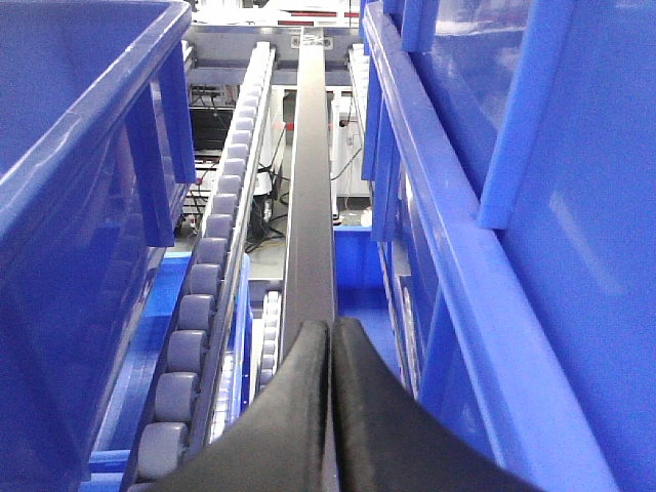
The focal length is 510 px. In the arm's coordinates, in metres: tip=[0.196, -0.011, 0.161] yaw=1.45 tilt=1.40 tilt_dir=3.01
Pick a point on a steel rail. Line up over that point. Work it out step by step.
Steel rail: pixel (308, 205)
Going straight down, the gripper lands at: (327, 360)
Gap right in the picture ≈ -0.008 m
Gap up in the picture ≈ 0.316 m
Picture right, in the arm's axes = (cos(yaw), sin(yaw)) = (cos(1.45), sin(1.45)) = (0.121, 0.993)
Picture up, in the arm's axes = (-sin(yaw), cos(yaw)) = (-0.993, 0.121)
Move = gap right · picture right + gap up · picture up = -0.008 · (0.121, 0.993) + 0.316 · (-0.993, 0.121) = (-0.315, 0.030) m
Goal = tip + move = (0.196, -0.011) + (-0.315, 0.030) = (-0.119, 0.019) m
Distance to move = √((-0.315)² + 0.030²) = 0.316 m
Lined up to begin with (within 0.02 m)? 0.316 ≥ 0.02, so no
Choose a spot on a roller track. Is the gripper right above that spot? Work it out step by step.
Roller track: pixel (195, 297)
Going straight down, the gripper lands at: (327, 360)
Gap right in the picture ≈ -0.089 m
Gap up in the picture ≈ 0.214 m
Picture right, in the arm's axes = (cos(yaw), sin(yaw)) = (cos(1.45), sin(1.45)) = (0.121, 0.993)
Picture up, in the arm's axes = (-sin(yaw), cos(yaw)) = (-0.993, 0.121)
Move = gap right · picture right + gap up · picture up = -0.089 · (0.121, 0.993) + 0.214 · (-0.993, 0.121) = (-0.223, -0.062) m
Goal = tip + move = (0.196, -0.011) + (-0.223, -0.062) = (-0.027, -0.073) m
Distance to move = √((-0.223)² + (-0.062)²) = 0.231 m
Lined up (within 0.02 m)? 0.231 ≥ 0.02, so no
